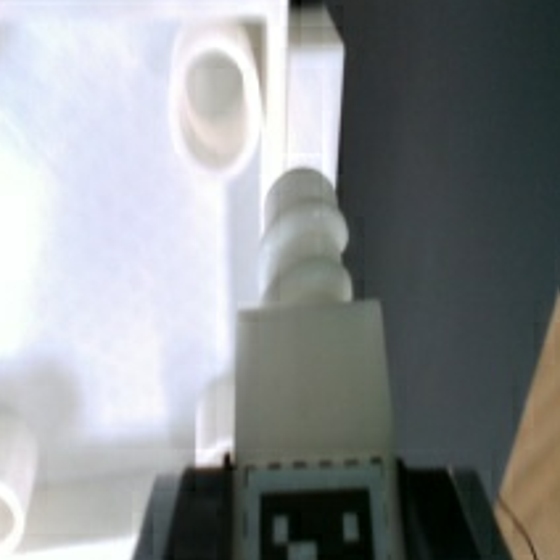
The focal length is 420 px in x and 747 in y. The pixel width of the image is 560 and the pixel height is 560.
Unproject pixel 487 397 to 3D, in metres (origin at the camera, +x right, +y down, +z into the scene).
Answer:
(0.133, 0.042, 0.267)

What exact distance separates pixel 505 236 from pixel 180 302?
0.173m

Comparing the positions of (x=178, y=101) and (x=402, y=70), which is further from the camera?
(x=402, y=70)

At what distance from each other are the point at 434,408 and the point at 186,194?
0.171m

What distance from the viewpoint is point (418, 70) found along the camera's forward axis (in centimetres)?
18.7

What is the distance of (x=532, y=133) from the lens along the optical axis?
0.207 m

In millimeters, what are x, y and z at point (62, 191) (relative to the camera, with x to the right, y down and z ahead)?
(-93, -21, 179)

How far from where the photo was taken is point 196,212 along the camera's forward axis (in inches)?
7.53

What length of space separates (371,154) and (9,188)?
15.7 centimetres

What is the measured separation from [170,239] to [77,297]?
0.150 feet

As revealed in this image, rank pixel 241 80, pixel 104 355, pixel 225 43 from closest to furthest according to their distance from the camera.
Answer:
pixel 225 43 < pixel 241 80 < pixel 104 355

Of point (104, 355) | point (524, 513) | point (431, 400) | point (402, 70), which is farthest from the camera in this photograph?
point (524, 513)

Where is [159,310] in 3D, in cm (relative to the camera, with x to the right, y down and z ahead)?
(-5.9, 0.8, 20.5)

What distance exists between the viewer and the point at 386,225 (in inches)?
8.31

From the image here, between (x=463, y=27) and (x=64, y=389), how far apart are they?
21.0 centimetres

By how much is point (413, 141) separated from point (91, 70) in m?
0.142

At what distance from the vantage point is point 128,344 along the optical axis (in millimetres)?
207

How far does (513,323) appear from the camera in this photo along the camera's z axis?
0.249m

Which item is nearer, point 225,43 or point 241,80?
point 225,43

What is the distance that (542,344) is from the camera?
0.259 meters

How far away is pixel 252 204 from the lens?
19.4cm

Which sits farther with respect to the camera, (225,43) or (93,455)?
(93,455)

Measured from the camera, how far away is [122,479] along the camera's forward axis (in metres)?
0.226
